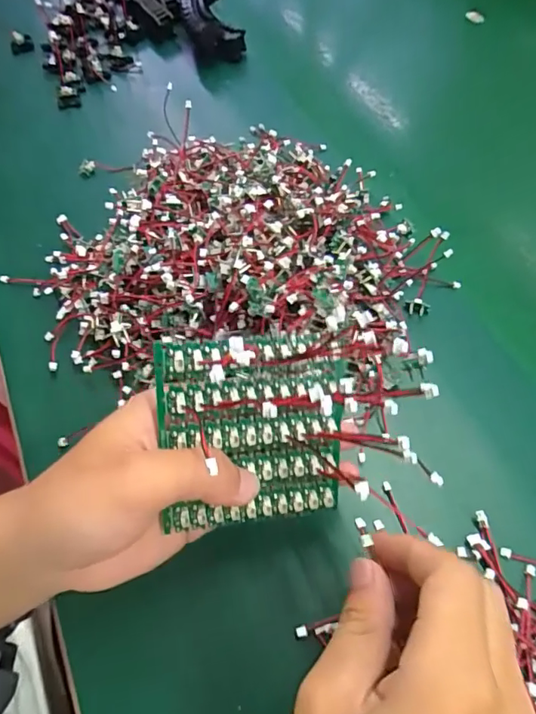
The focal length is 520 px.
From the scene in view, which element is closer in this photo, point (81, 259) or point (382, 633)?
point (382, 633)

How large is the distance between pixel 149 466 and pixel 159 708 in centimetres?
14.2

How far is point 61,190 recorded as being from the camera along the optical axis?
1.436 ft

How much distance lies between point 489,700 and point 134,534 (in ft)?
0.428

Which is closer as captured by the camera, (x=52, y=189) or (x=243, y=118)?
(x=52, y=189)

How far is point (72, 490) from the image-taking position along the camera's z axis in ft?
0.653

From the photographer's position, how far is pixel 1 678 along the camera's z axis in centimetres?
22.6

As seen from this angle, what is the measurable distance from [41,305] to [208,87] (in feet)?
0.936

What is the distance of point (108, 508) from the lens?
0.194m

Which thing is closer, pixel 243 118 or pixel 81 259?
pixel 81 259

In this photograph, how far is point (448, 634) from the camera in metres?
0.162

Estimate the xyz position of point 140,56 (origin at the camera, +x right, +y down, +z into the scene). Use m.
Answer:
(-0.131, -0.310, 0.537)

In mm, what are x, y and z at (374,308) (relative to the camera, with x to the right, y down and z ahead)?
(67, -31, 330)

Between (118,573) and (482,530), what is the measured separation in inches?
7.18

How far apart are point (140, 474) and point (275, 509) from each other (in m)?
0.072

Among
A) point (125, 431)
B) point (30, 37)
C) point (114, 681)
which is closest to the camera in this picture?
point (125, 431)

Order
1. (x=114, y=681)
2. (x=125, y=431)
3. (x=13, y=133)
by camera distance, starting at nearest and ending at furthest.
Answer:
1. (x=125, y=431)
2. (x=114, y=681)
3. (x=13, y=133)

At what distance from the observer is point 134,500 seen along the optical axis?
0.195 meters

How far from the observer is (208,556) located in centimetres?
27.4

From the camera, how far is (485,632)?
0.537 feet

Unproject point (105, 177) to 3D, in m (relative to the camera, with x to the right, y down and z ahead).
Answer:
(-0.137, -0.151, 0.438)

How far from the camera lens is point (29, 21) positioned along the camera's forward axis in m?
0.579

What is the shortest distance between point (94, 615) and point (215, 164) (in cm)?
30.2
